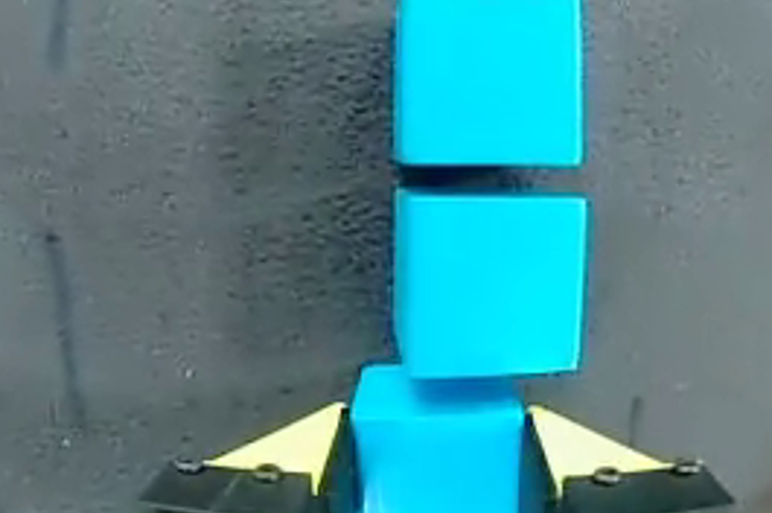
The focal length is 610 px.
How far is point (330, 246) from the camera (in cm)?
12.4
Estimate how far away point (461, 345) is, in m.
0.10
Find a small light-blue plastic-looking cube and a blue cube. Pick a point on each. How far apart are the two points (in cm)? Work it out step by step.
Small light-blue plastic-looking cube: pixel (487, 51), depth ≈ 9.6 cm
Blue cube: pixel (487, 263), depth ≈ 9.8 cm
Offset in the image plane ≈ 3.4 cm
Depth offset = 9.8 − 9.6 = 0.2 cm
Total distance = √(offset in the image plane² + depth offset²) = √(3.4² + 0.2²) = 3.4 cm
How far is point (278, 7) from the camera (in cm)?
12.0
